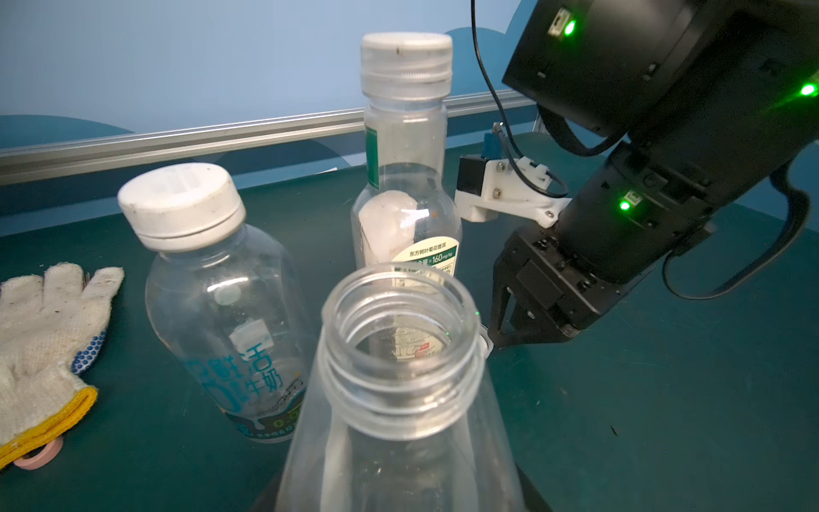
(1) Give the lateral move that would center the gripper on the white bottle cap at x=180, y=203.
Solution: Approximately 7.9 centimetres to the left.
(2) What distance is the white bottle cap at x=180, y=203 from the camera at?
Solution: Close to 10.2 centimetres.
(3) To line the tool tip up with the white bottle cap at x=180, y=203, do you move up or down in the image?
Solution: It's up.
